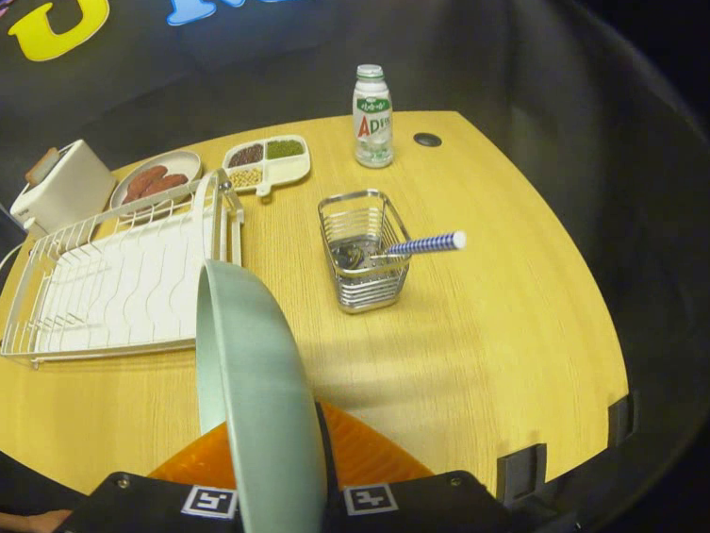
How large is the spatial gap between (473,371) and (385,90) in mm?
411

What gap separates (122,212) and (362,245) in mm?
349

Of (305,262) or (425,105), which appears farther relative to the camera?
(425,105)

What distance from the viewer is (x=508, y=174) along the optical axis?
480mm

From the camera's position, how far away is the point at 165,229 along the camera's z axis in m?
0.40

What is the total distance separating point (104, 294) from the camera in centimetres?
33.3

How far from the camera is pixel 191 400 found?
10.36 inches

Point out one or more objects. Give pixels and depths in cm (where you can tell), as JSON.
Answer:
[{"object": "dark grommet", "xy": [427, 140], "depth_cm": 54.2}, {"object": "white wire dish rack", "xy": [111, 289]}, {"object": "pale green plate", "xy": [253, 378], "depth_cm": 7.9}, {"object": "white toaster", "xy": [64, 185], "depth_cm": 33.7}, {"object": "wooden table", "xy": [484, 350], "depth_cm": 29.7}, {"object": "small white bottle", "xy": [372, 119], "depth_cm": 39.8}]

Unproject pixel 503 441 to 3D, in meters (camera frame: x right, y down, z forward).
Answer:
(0.157, 0.185, 0.229)

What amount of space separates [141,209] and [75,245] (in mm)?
170

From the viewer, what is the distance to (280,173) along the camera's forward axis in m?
0.47

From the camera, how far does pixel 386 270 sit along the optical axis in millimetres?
272

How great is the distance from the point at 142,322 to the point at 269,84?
0.64 m

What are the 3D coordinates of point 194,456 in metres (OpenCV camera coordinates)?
(-0.049, 0.072, 0.073)

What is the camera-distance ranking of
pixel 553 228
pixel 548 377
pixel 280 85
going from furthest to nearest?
1. pixel 280 85
2. pixel 553 228
3. pixel 548 377

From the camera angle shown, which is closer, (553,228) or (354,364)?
(354,364)

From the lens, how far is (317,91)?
629 millimetres

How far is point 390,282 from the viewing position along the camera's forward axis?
0.30 metres
